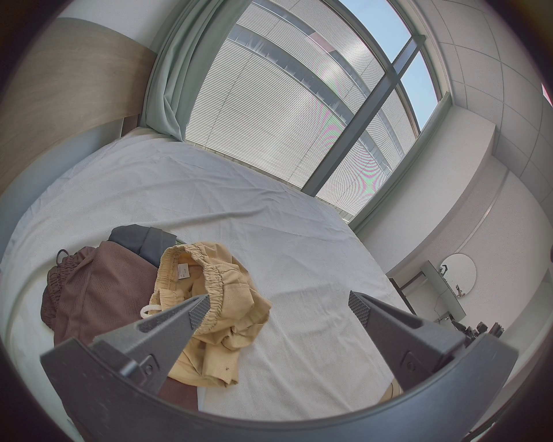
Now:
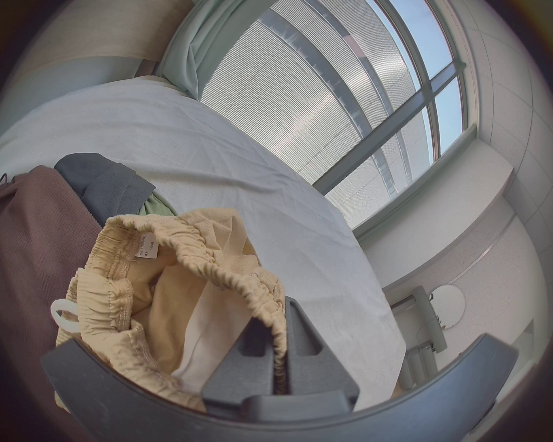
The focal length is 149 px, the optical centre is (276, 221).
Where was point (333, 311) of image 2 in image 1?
[320, 297]
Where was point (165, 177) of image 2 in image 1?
[179, 225]
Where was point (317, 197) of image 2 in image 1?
[305, 200]
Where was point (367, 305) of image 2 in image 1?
[360, 290]
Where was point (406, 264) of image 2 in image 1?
[407, 243]
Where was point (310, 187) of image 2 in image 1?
[298, 192]
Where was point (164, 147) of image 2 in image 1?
[170, 201]
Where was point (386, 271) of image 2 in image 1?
[391, 253]
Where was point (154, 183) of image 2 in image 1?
[174, 232]
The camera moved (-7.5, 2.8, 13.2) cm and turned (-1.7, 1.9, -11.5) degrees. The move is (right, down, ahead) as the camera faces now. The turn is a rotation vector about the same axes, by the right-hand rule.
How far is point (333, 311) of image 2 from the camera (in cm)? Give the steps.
Same point in image 1: (320, 297)
Lens distortion: too large to triangulate
Depth by eye ≈ 35.6 cm
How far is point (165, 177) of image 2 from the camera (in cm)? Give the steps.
Same point in image 1: (179, 225)
Lens distortion: too large to triangulate
Depth by eye ≈ 23.4 cm
